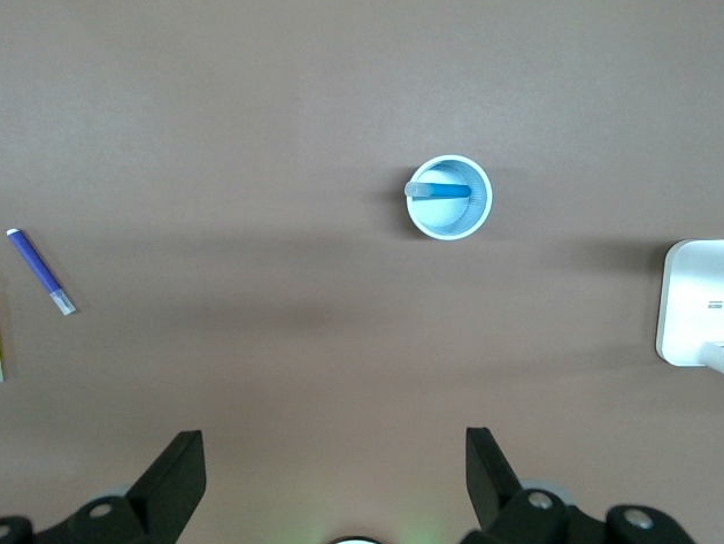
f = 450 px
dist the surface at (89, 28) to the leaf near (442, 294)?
I can't answer that: there isn't a leaf in the photo.
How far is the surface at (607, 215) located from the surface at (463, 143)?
0.205m
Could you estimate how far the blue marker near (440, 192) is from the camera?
0.525m
